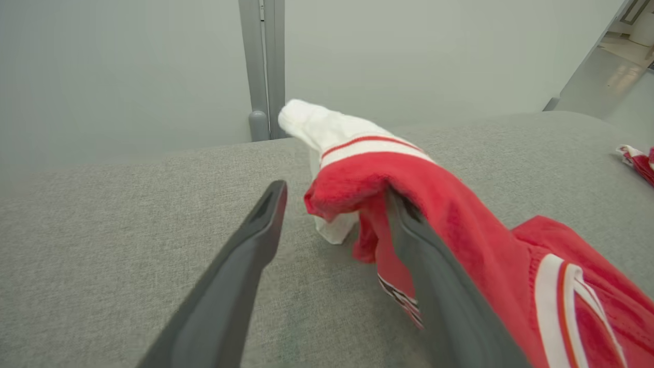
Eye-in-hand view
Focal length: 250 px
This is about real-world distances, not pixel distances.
The distance of pixel x=90, y=164 from pixel x=253, y=281 is about 266 millimetres.
Of pixel x=78, y=177 and pixel x=283, y=89, the camera is farther from pixel x=283, y=89.
The distance from the camera to pixel x=253, y=281 is 73 millimetres.
The distance between the camera and pixel x=161, y=210 comes out to 197 millimetres.
Between pixel x=301, y=113 and pixel x=560, y=154, the nearer to the camera turns out to be pixel x=301, y=113.
By my estimate, pixel x=90, y=164 is 235 millimetres from the camera.
The 3D distance between pixel x=283, y=89 and pixel x=301, y=113 comes to 437 millimetres.
The real-world distance between pixel x=161, y=210 and pixel x=78, y=177 is approximately 99 millimetres.
